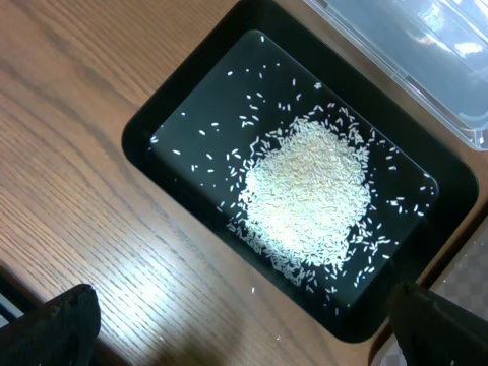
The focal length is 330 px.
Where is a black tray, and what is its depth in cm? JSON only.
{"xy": [200, 98], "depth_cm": 31.6}
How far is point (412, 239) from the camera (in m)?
0.31
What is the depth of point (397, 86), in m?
0.33
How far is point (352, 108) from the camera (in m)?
0.32
